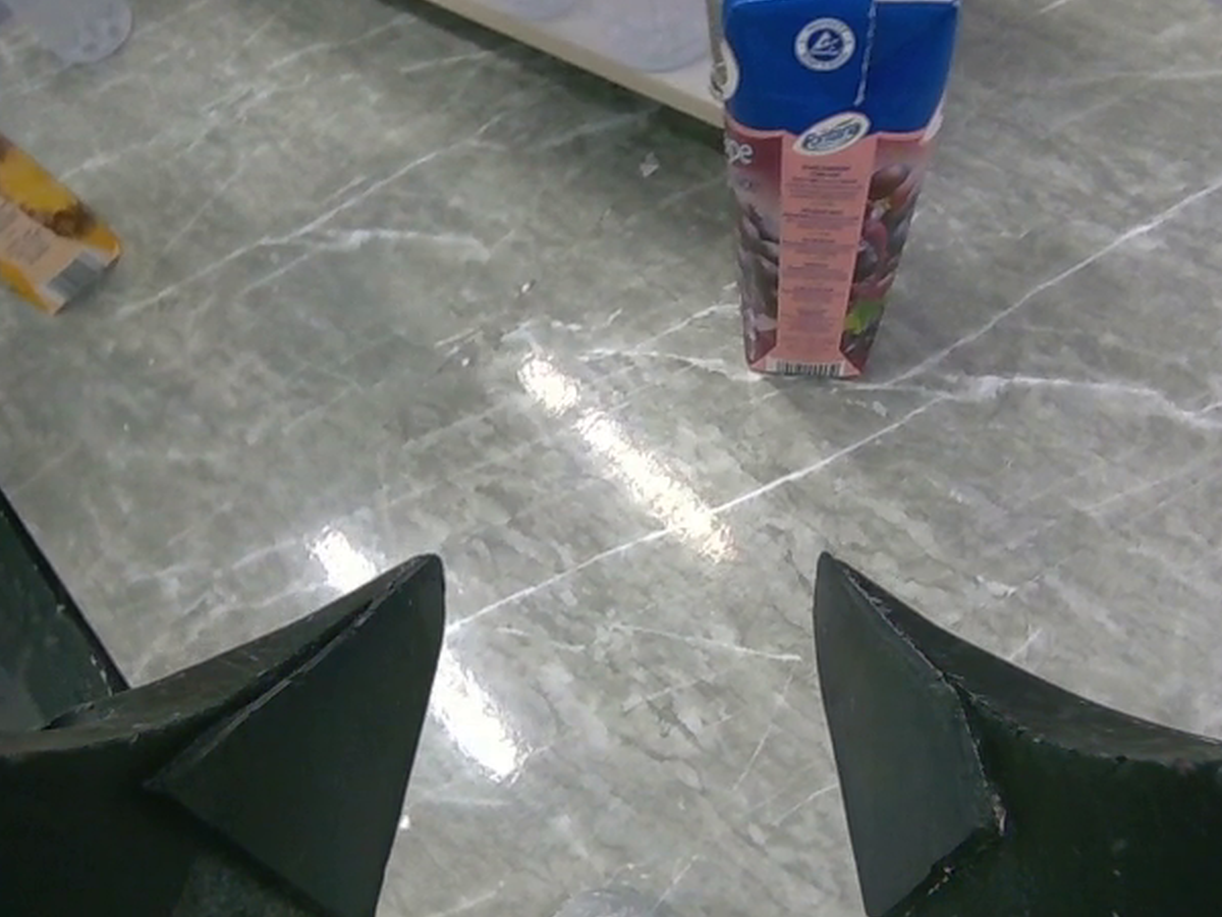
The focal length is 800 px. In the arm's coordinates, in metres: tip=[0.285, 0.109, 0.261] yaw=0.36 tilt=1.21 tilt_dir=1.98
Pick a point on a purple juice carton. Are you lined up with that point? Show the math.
Purple juice carton: pixel (829, 78)
Going straight down, the gripper lands at: (728, 684)
Offset right in the image ≈ 0.051 m
Offset up in the image ≈ 0.156 m
Image right, in the arm's axes = (cos(yaw), sin(yaw)) = (cos(0.36), sin(0.36)) = (0.936, 0.352)
Image up, in the arm's axes = (-sin(yaw), cos(yaw)) = (-0.352, 0.936)
Move = offset right × image right + offset up × image up = 0.051 × (0.936, 0.352) + 0.156 × (-0.352, 0.936) = (-0.007, 0.164) m
Target = tip + move = (0.285, 0.109) + (-0.007, 0.164) = (0.278, 0.273) m
Distance to move = √((-0.007)² + 0.164²) = 0.164 m
Lined up (within 0.02 m)? 0.164 ≥ 0.02, so no
